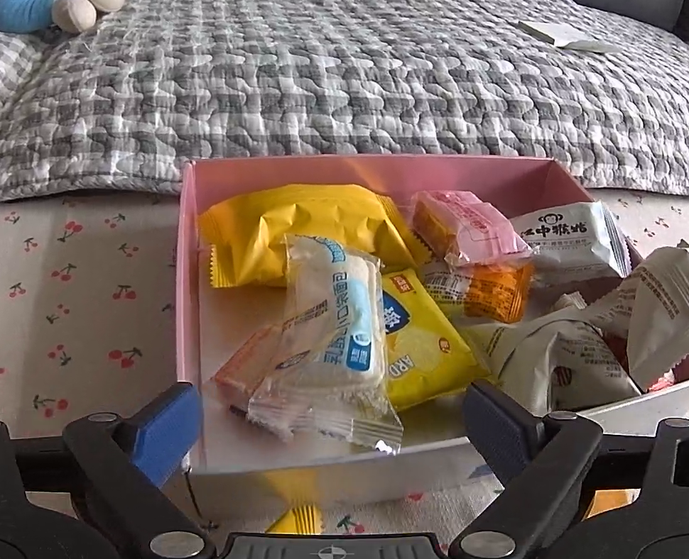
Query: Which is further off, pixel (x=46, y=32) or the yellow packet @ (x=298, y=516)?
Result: pixel (x=46, y=32)
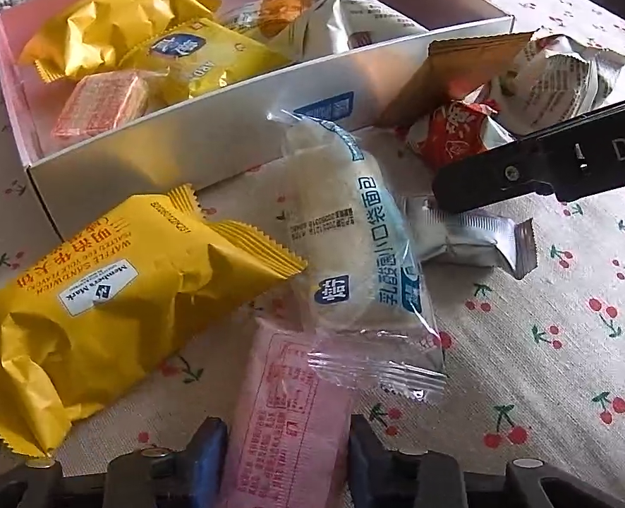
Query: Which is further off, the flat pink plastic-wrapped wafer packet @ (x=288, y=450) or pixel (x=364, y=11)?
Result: pixel (x=364, y=11)
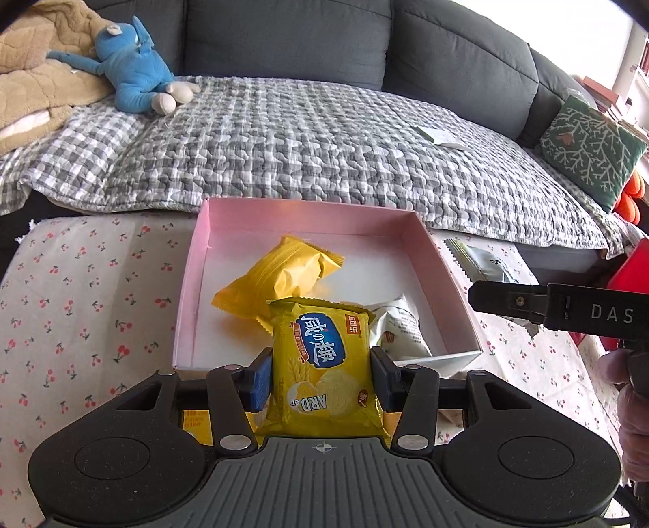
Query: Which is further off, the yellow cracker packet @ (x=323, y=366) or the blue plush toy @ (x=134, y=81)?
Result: blue plush toy
